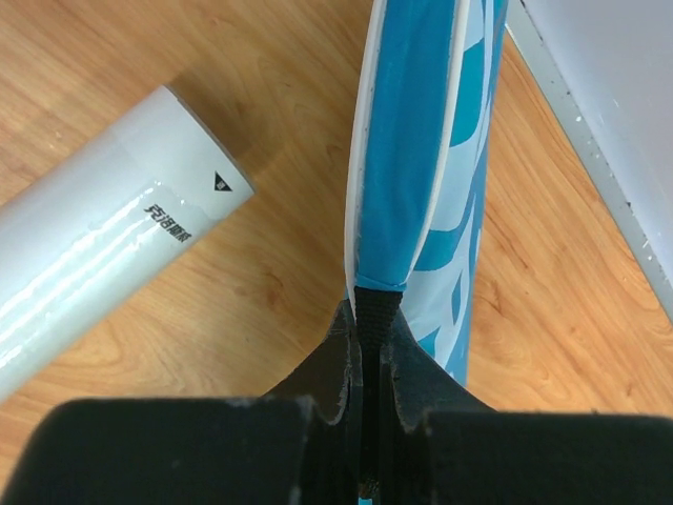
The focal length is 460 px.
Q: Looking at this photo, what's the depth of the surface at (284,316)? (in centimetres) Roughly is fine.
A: 31 cm.
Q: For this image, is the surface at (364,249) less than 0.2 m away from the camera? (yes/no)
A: Yes.
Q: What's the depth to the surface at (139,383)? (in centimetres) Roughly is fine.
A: 29 cm.
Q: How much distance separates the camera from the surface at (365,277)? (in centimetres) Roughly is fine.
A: 11 cm.
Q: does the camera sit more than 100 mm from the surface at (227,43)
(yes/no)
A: Yes.
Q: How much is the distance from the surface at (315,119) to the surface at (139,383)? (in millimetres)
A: 194 mm.
